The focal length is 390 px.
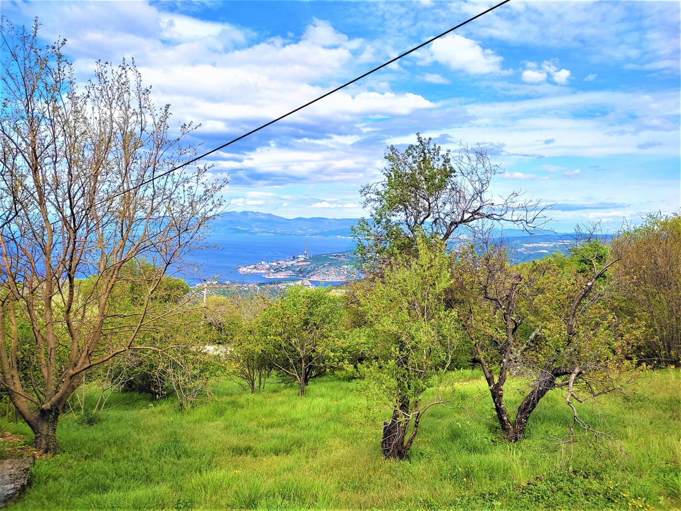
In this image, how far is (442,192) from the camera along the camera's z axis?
46.2 ft

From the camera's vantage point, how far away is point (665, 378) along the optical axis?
14703mm

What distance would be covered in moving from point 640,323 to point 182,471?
12.9m

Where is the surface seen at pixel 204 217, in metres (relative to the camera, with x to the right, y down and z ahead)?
(-3.28, -0.91, 9.38)

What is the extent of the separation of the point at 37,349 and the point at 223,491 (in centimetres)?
808

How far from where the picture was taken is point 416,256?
13570 millimetres

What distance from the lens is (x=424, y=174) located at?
14.5 metres

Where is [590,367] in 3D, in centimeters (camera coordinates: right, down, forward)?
(566, 254, 879)

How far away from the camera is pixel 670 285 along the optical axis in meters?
17.5

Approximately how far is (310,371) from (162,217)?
445 inches

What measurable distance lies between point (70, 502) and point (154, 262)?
17.0 ft

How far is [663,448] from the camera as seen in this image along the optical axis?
8312 millimetres

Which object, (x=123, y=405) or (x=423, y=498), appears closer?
(x=423, y=498)

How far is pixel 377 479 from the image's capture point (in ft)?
25.5

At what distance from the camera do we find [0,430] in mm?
10656

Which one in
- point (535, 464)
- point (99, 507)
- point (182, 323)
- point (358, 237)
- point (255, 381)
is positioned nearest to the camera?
point (99, 507)

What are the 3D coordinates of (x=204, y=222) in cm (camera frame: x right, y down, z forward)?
(-330, -80, 939)

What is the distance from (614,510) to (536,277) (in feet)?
19.5

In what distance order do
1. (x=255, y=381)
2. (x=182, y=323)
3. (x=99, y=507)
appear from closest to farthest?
1. (x=99, y=507)
2. (x=182, y=323)
3. (x=255, y=381)

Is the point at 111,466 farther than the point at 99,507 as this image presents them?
Yes

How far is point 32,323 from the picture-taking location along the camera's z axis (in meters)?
8.73

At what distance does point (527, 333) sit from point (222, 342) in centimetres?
1536

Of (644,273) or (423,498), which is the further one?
(644,273)
